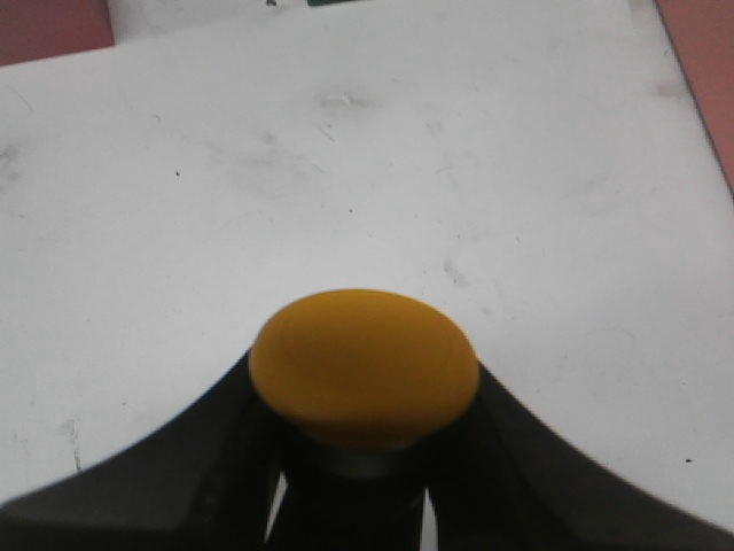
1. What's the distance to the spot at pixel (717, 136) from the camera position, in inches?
Close to 11.6 in.
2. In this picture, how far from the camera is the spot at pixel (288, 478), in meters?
Somewhere near 0.090 m.
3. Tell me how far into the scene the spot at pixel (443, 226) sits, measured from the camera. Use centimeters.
About 28.1 cm.
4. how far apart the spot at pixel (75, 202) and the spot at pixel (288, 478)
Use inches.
They're about 9.1 in apart.
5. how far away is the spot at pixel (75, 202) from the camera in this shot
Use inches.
I'd estimate 10.7 in.
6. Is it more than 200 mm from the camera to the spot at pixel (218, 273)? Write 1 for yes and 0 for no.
1
